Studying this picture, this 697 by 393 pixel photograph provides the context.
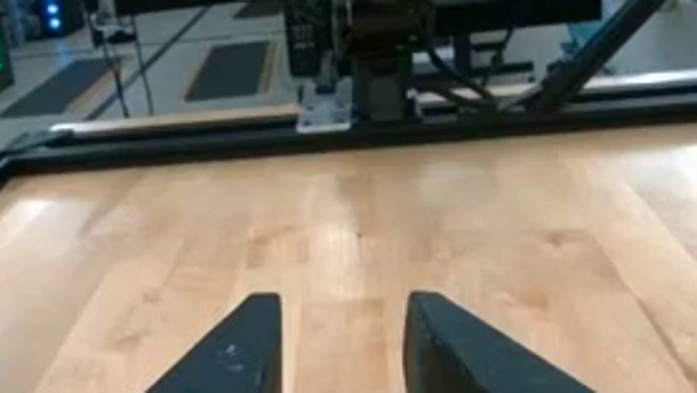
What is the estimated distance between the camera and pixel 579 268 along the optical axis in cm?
51.3

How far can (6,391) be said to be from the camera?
0.434m

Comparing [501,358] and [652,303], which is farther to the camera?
[652,303]

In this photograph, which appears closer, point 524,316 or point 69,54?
point 524,316

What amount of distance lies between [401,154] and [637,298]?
305 millimetres

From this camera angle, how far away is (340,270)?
0.539 m

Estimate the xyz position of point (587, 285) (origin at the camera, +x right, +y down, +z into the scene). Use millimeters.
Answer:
(139, 53, 493)

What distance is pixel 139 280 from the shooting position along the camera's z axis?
1.796 ft

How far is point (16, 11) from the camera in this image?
4.898m

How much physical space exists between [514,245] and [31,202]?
16.75 inches

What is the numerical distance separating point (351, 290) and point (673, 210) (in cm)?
23.6

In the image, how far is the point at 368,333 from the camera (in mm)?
463

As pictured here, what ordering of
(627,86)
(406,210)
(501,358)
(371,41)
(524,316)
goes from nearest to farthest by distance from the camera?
(501,358), (524,316), (406,210), (371,41), (627,86)

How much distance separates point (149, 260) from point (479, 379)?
52.1cm

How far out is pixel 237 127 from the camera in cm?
80.8

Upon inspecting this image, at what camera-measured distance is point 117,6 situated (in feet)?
3.778

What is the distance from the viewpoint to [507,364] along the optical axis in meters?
0.085

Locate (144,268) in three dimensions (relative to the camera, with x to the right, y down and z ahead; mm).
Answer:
(-144, 51, 564)

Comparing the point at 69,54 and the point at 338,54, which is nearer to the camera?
the point at 338,54

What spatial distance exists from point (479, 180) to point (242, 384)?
597 millimetres

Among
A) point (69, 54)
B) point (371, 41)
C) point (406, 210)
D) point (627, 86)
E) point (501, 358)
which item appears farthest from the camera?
point (69, 54)

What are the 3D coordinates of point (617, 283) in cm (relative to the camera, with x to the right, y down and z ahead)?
(15.6, 5.1, 49.3)

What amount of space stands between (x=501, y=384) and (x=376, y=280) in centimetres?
44.2
